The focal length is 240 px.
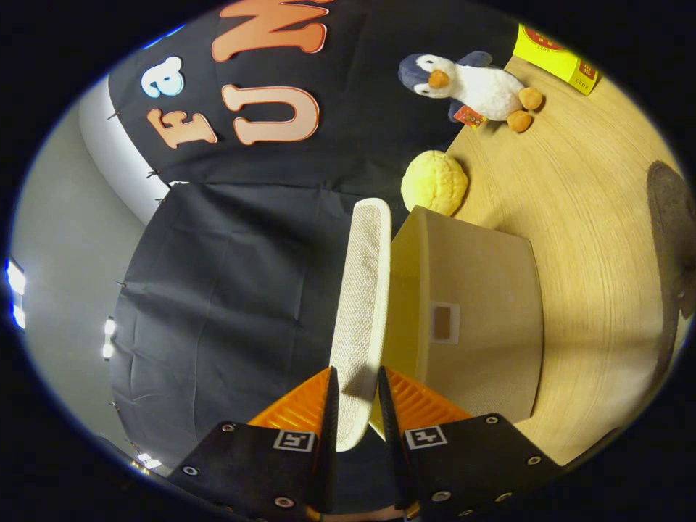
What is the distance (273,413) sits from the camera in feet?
0.27

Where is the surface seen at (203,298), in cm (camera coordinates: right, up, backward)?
(-57.8, -16.4, -81.5)

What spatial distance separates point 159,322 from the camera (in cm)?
72.9

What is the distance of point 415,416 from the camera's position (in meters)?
0.08

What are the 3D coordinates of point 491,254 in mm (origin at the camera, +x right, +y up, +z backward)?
(136, 9, -198)

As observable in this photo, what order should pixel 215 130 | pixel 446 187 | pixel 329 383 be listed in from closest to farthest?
pixel 329 383
pixel 446 187
pixel 215 130

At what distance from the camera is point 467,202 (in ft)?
1.32

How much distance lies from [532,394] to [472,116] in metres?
0.46

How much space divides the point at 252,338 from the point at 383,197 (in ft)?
2.79

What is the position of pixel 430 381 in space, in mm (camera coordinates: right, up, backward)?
(59, -99, -143)

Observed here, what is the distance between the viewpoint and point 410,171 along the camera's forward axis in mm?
485

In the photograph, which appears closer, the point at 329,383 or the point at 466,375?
the point at 329,383

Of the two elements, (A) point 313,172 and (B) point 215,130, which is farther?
(A) point 313,172

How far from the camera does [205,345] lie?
72.8 cm

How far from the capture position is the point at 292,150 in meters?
0.82

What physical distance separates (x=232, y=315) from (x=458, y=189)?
33.58 inches

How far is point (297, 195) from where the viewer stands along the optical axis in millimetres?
1024

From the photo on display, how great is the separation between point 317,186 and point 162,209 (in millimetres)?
890

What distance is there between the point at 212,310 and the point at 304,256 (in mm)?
447

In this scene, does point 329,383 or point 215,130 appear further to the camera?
point 215,130

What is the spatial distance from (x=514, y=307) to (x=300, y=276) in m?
0.79

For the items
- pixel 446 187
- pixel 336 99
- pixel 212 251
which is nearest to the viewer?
pixel 446 187

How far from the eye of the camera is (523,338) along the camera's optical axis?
0.17 m
